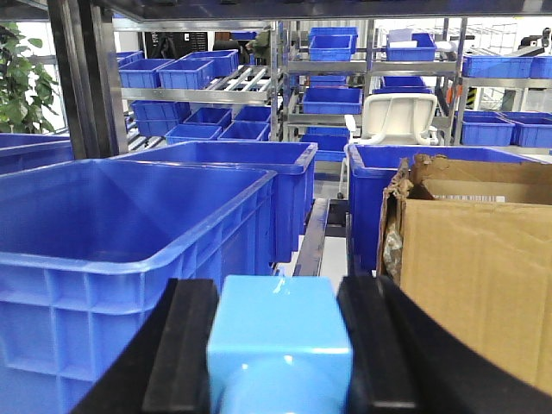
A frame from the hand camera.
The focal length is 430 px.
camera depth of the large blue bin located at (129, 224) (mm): 705
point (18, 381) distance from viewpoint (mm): 301
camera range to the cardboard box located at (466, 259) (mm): 332
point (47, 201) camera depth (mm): 602
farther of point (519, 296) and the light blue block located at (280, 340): point (519, 296)
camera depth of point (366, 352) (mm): 87
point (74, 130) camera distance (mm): 803
